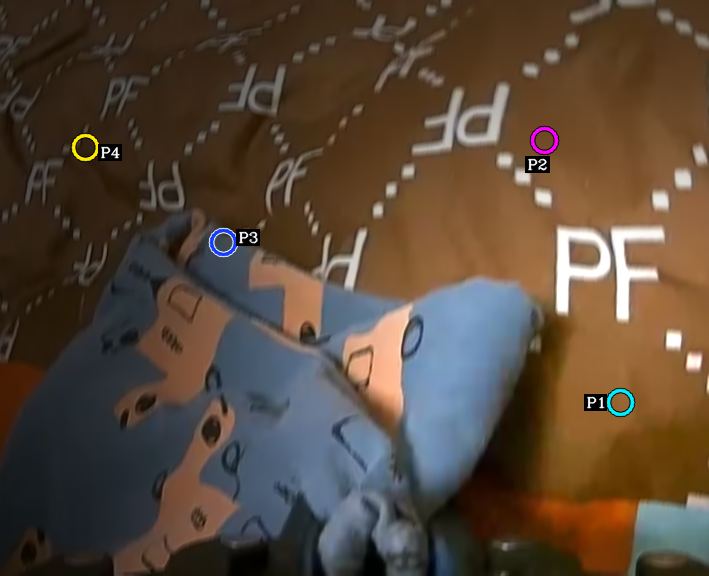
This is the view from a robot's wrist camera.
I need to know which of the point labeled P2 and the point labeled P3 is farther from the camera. the point labeled P3
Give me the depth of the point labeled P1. ~182 millimetres
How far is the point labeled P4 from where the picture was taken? ~407 millimetres
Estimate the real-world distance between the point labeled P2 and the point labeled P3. ~141 millimetres
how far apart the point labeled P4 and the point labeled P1 ~344 millimetres
